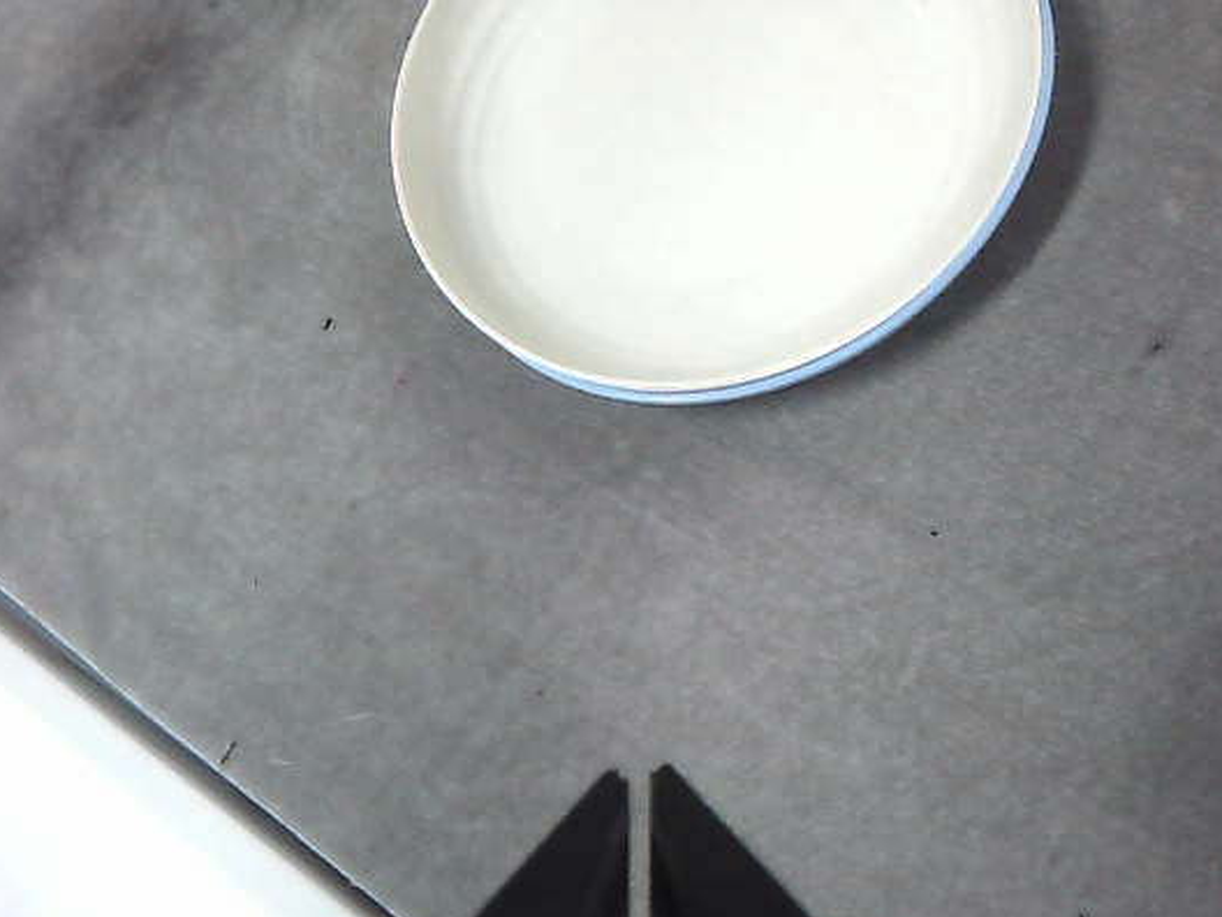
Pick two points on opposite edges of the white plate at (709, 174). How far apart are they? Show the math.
Real span: about 19.1 cm
Opposite edges: (399, 202), (1012, 202)
Apparent span = 1012 - 399 = 613 px
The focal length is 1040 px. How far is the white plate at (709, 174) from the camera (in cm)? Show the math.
Distance from the camera = focal length * real span / apparent span = 1040 * 19.1 / 613 = 32.4 cm
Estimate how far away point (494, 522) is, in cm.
34.5
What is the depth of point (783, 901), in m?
0.090
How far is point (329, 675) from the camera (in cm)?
34.9
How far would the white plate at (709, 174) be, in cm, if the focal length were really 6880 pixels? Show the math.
Distance from the camera = focal length * real span / apparent span = 6880 * 19.1 / 613 = 214.4 cm
